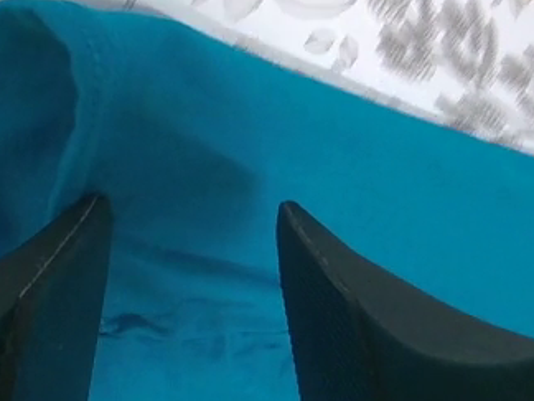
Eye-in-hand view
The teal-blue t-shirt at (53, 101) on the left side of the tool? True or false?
true
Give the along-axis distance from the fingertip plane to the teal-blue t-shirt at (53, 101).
~0.8 centimetres
